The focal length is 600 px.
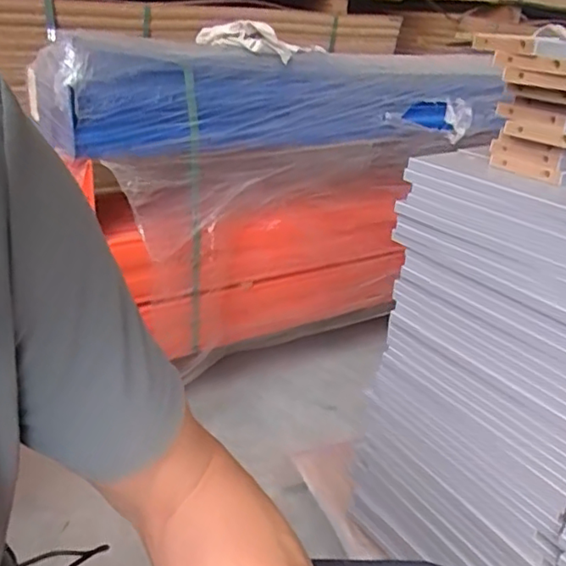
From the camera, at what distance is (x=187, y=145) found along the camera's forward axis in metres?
1.03

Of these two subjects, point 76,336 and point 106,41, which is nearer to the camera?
point 76,336

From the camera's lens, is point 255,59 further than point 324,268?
No

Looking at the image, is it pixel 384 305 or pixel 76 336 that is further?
pixel 384 305

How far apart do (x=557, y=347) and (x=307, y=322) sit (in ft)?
2.80

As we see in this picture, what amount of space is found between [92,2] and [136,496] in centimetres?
113.8

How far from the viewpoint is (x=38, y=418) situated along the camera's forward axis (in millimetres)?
277

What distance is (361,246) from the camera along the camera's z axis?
136.3 centimetres

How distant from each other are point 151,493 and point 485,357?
0.39m

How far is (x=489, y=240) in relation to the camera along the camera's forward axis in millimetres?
568

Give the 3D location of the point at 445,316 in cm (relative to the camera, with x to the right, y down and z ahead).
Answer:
(17.3, 3.6, 63.7)

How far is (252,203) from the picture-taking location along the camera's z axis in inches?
45.74

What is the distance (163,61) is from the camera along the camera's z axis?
38.03 inches

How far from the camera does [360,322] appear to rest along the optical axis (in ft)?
4.62

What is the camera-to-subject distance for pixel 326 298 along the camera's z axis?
1.37m

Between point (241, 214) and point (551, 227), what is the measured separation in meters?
0.73

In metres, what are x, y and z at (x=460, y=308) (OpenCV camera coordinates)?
(0.183, 0.027, 0.617)

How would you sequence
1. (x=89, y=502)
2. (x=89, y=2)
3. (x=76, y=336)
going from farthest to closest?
1. (x=89, y=2)
2. (x=89, y=502)
3. (x=76, y=336)

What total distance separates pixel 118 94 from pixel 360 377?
804 millimetres

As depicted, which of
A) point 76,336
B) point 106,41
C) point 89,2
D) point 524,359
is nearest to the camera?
point 76,336

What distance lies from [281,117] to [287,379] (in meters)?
0.57

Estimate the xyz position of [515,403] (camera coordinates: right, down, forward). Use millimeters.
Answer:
(227, 118, 586)

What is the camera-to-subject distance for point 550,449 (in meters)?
0.56
